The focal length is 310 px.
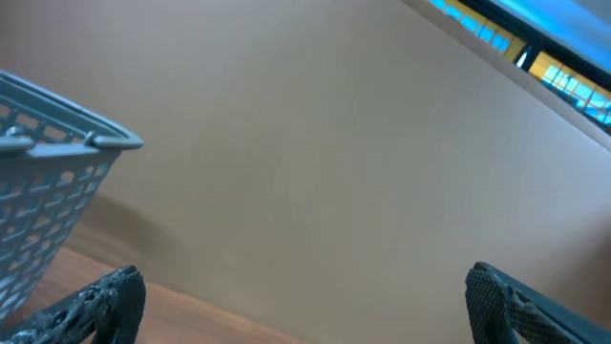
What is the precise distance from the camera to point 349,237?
26.37 inches

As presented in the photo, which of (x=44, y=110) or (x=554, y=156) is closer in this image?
(x=44, y=110)

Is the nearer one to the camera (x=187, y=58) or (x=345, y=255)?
(x=187, y=58)

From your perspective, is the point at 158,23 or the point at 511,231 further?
the point at 511,231

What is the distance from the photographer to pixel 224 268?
0.636m

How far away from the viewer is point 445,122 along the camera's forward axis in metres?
0.672

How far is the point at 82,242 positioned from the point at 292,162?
1.411 ft

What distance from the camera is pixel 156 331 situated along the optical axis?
1.628 feet

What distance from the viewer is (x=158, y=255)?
0.612 m

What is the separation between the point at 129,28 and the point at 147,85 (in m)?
0.103

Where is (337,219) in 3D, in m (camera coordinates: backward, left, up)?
(-0.661, -0.064, -0.098)

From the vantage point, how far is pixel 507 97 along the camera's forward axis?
690 millimetres

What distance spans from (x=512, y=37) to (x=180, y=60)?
123.4 cm

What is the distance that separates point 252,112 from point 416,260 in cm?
48.6

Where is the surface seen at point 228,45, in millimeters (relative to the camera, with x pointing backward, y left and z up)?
(-583, 148, 241)

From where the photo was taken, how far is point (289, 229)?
648 mm

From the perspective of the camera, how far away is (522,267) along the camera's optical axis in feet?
2.461
